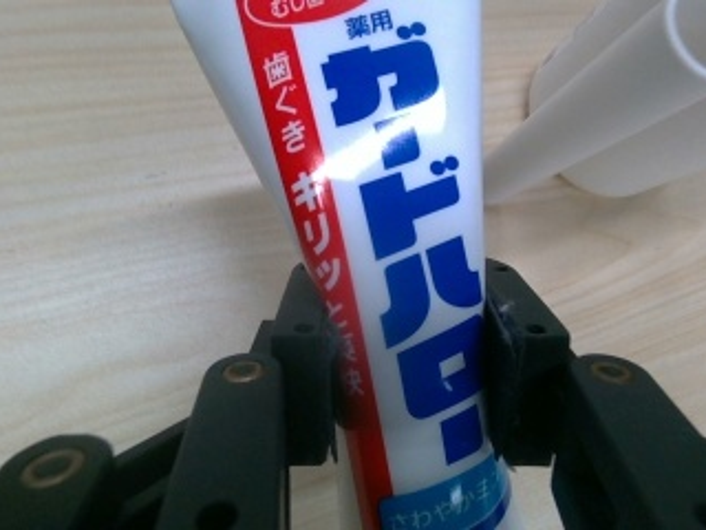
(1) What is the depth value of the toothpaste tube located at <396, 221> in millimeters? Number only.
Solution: 80
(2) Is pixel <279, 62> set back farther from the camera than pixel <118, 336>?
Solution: nope
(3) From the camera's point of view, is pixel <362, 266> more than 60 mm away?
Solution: yep
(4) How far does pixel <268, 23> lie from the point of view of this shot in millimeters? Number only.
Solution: 74
